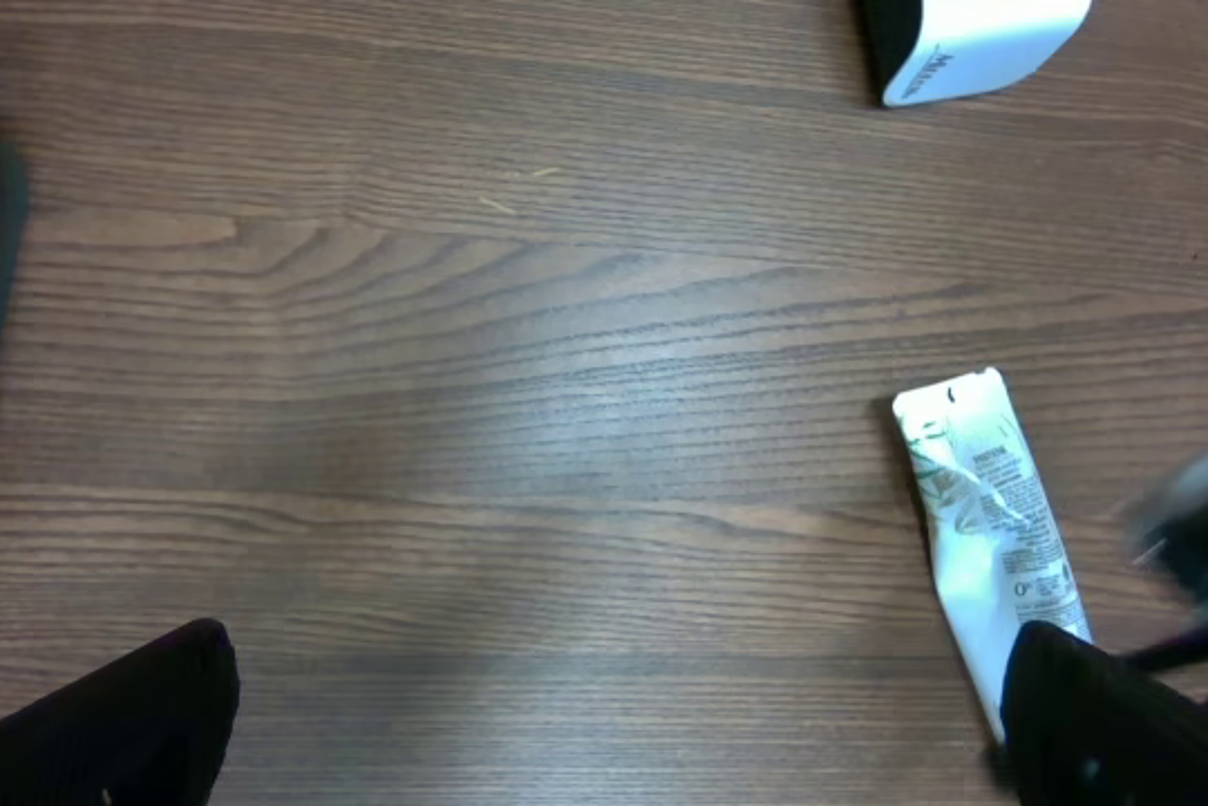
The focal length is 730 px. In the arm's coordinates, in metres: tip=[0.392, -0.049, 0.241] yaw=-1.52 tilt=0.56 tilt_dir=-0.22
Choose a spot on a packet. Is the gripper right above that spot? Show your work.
Packet: at (1005, 585)
Going straight down, the gripper lands at: (519, 519)
Error right in the image ≈ 0.248 m
Error up in the image ≈ -0.034 m
Image right, in the arm's axes = (cos(yaw), sin(yaw)) = (cos(-1.52), sin(-1.52)) = (0.051, -0.999)
Image up, in the arm's axes = (-sin(yaw), cos(yaw)) = (0.999, 0.051)
Move = error right × image right + error up × image up = 0.248 × (0.051, -0.999) + (-0.034) × (0.999, 0.051) = (-0.021, -0.249) m
Target = tip + move = (0.392, -0.049) + (-0.021, -0.249) = (0.371, -0.298) m
Distance to move = √((-0.021)² + (-0.249)²) = 0.250 m
Lined up (within 0.02 m)? 0.250 ≥ 0.02, so no
